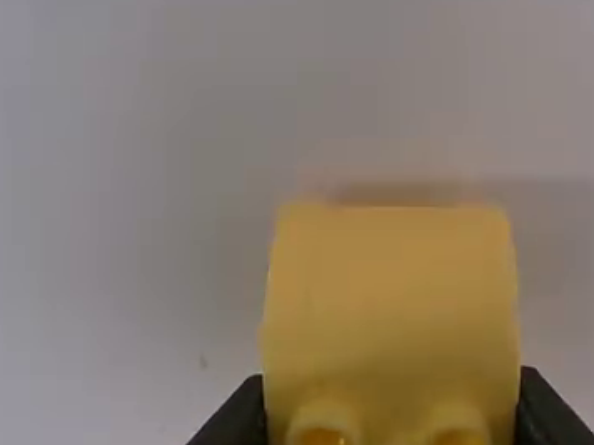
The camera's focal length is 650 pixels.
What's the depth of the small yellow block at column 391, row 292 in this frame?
Approximately 3.3 in
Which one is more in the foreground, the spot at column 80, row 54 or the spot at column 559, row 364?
The spot at column 80, row 54
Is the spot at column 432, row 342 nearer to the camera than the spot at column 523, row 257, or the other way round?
The spot at column 432, row 342
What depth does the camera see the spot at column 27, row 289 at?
Approximately 4.6 in
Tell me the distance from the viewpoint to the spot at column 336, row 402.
Approximately 3.3 in
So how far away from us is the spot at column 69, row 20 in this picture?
Approximately 3.6 in
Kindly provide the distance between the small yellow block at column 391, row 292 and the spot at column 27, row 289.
Approximately 2.6 in
